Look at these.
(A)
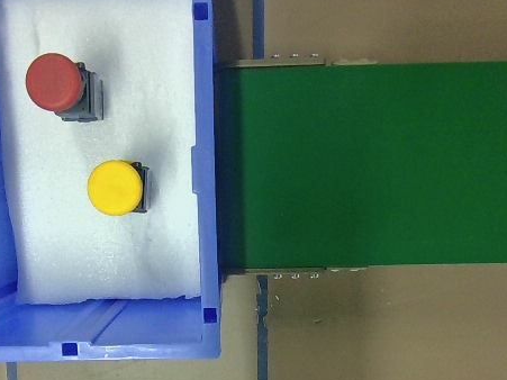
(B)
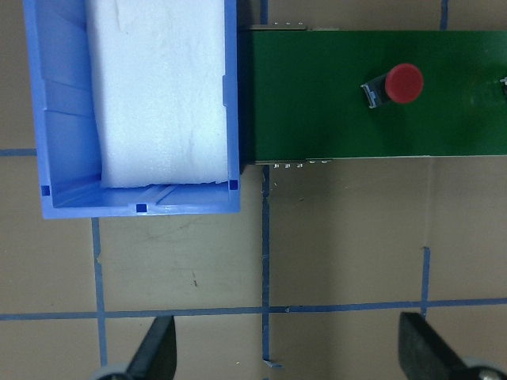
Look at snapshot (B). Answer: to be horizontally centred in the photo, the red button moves left.
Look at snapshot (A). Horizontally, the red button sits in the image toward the left.
